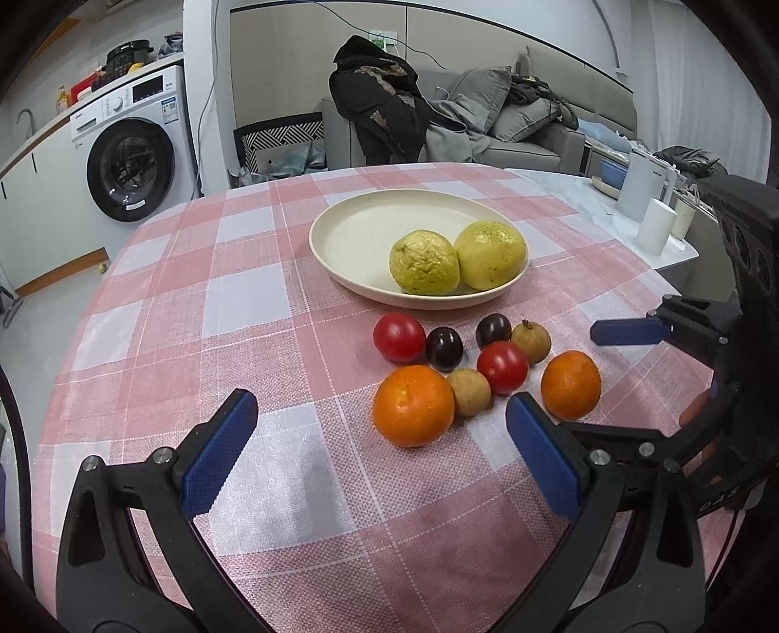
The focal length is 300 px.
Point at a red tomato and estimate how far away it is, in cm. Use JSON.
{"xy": [398, 335], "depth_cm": 16.7}
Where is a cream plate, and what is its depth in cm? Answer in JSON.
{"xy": [353, 238], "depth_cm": 27.8}
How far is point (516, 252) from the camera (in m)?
0.20
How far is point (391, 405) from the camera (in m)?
0.12
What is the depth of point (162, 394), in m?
0.15
